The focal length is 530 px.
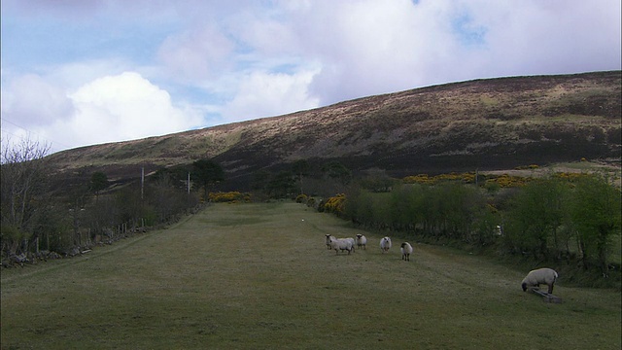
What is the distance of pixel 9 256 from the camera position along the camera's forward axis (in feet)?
77.4

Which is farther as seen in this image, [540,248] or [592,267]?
[540,248]

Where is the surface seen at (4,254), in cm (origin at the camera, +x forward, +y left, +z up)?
(2380, 1375, -355)

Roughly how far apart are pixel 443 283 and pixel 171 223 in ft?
140

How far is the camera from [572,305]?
1677cm

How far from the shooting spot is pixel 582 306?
1666 cm

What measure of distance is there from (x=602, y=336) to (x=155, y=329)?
1106cm

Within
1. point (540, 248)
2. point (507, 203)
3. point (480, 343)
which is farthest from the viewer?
point (507, 203)

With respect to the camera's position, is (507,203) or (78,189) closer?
(507,203)

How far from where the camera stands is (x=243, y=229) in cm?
5212

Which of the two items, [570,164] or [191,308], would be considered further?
[570,164]

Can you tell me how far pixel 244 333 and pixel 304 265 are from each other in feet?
41.7

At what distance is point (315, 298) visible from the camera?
1675 cm

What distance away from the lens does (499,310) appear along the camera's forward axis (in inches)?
623

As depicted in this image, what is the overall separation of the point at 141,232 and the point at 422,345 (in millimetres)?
37385

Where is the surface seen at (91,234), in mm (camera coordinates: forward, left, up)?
(37594, 15529, -4235)

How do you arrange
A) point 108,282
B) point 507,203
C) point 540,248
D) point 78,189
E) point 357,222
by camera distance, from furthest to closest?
point 357,222 > point 78,189 > point 507,203 > point 540,248 > point 108,282

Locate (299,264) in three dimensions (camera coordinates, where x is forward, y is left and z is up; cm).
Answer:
(2544, 54, -431)

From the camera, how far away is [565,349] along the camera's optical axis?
12.0 m

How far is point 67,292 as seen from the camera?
17.0 m

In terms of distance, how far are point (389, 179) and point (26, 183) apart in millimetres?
55950

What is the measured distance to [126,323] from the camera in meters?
13.2

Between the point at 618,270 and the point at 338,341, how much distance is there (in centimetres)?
1358
